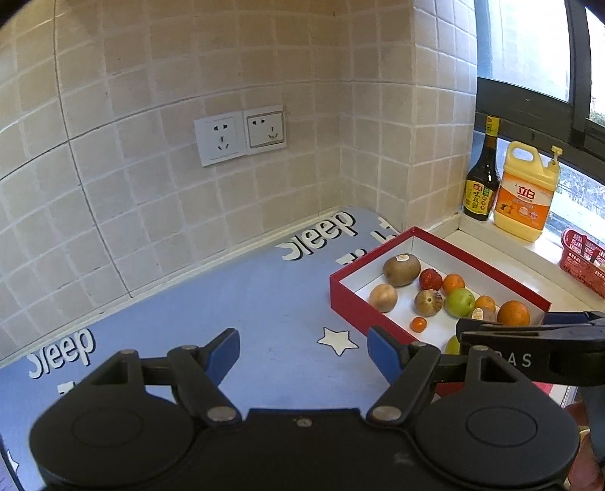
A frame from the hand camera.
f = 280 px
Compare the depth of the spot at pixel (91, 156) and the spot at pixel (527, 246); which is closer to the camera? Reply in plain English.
The spot at pixel (91, 156).
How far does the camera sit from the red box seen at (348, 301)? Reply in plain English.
Somewhere near 407 millimetres.
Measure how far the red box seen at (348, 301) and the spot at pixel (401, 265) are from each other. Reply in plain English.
121 millimetres
